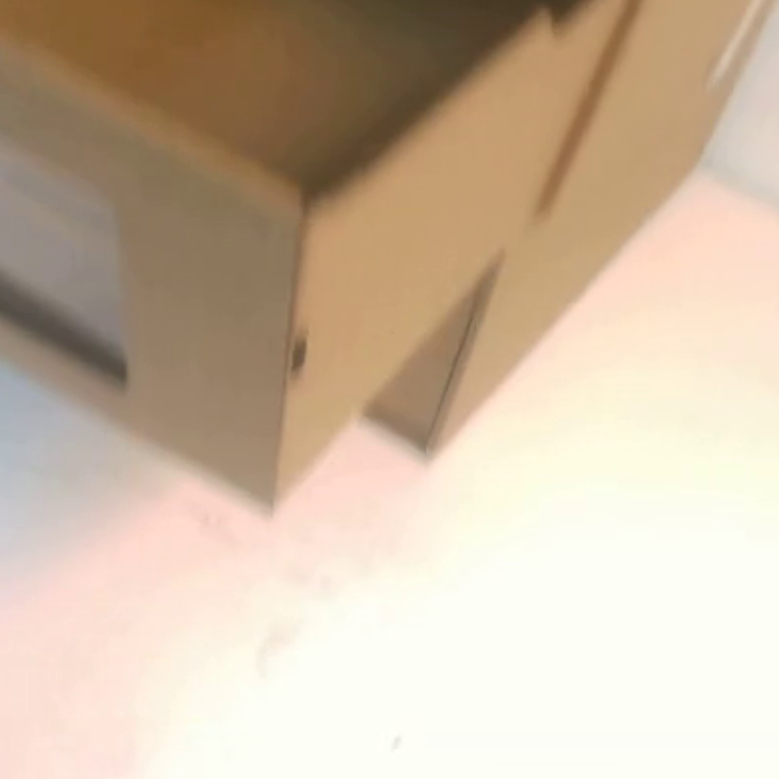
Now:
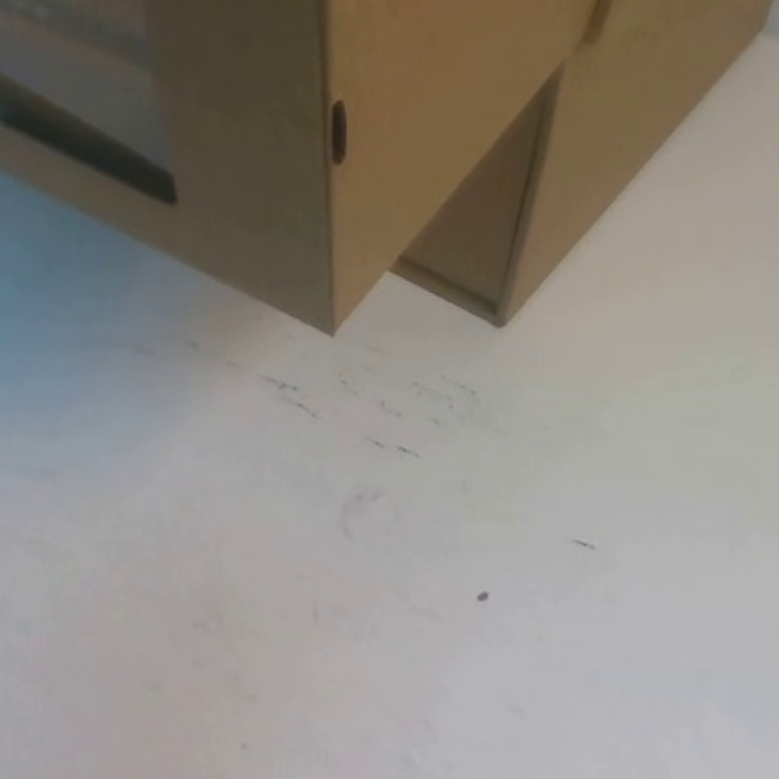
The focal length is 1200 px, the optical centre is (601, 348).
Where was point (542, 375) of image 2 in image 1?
[467, 512]
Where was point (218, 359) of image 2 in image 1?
[141, 486]
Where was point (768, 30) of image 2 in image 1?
[702, 164]
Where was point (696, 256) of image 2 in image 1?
[623, 392]
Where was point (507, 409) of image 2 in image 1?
[430, 547]
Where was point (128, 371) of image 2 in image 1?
[49, 496]
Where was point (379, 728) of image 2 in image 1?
out of view
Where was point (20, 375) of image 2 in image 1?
out of view
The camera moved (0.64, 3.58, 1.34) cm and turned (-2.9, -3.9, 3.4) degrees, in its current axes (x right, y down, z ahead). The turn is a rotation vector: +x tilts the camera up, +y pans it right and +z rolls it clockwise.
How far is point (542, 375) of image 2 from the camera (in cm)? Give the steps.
In image 1: (467, 512)
Lens distortion: small
Without the rotation = (467, 512) rotated by (2.9, 3.9, -3.4) degrees = (558, 455)
Disparity in y = 455 - 375 = 80 px
Pixels from centre = 455 - 348 = 107 px
Depth = (focal length * move down - pixels from centre * move ahead) / disparity = (1200 * 3.58 - 107 * 1.34) / 80 = (4296 - 143.38) / 80 = 4152.62 / 80 = 51.9 cm
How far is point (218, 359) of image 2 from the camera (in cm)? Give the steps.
In image 1: (141, 486)
Lens distortion: small
Without the rotation = (141, 486) rotated by (2.9, 3.9, -3.4) degrees = (241, 446)
Disparity in y = 446 - 359 = 87 px
Pixels from centre = 446 - 348 = 98 px
Depth = (focal length * move down - pixels from centre * move ahead) / disparity = (1200 * 3.58 - 98 * 1.34) / 87 = (4296 - 131.32) / 87 = 4164.68 / 87 = 47.9 cm
